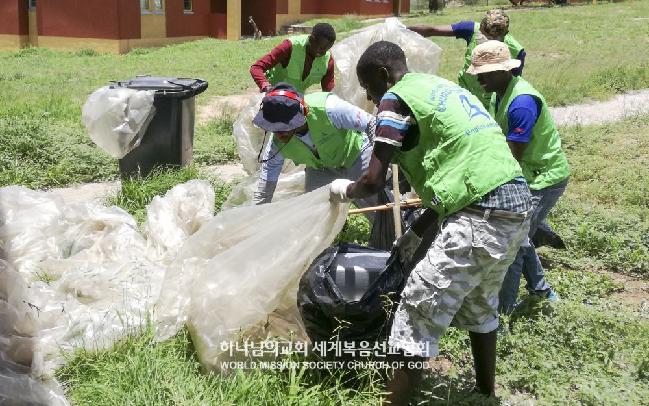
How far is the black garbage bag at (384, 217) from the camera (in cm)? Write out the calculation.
Edges: (390, 193), (378, 249)
Real span: about 32.3 cm
Span in pixels = sqrt((390 - 378)^2 + (249 - 193)^2) = 57 px
Focal length: about 620 px
Depth = focal length * real span / span in pixels = 620 * 32.3 / 57 = 351.3 cm
